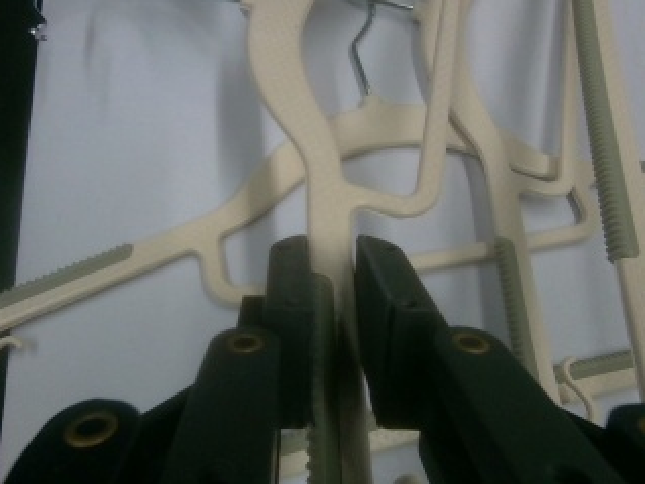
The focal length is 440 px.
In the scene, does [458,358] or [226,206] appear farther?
[226,206]

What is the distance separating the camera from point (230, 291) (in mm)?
152

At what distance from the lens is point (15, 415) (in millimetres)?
131

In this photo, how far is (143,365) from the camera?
0.142 metres

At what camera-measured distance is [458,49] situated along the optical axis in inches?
7.95

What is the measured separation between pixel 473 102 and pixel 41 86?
0.178 meters

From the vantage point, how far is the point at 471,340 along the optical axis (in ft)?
0.238

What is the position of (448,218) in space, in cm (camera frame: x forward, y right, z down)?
(17.7, 4.9, -0.9)

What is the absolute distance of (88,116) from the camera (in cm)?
16.6

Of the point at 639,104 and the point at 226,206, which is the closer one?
the point at 226,206

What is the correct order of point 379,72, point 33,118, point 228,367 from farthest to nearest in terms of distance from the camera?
point 379,72 → point 33,118 → point 228,367

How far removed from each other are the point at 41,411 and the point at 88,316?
3.2cm

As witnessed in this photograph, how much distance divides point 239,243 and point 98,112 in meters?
0.077

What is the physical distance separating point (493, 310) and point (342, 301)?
9.1 cm

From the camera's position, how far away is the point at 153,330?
146mm

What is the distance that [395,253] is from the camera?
0.317ft

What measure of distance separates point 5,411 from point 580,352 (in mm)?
198

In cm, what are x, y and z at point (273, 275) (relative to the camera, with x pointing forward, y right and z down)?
(8.7, -1.0, 0.7)

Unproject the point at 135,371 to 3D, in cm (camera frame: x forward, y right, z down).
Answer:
(14.1, -6.2, 4.3)

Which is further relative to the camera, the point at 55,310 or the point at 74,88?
the point at 74,88

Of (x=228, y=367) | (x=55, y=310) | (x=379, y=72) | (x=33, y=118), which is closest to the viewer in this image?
(x=228, y=367)

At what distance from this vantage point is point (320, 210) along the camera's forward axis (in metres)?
0.113
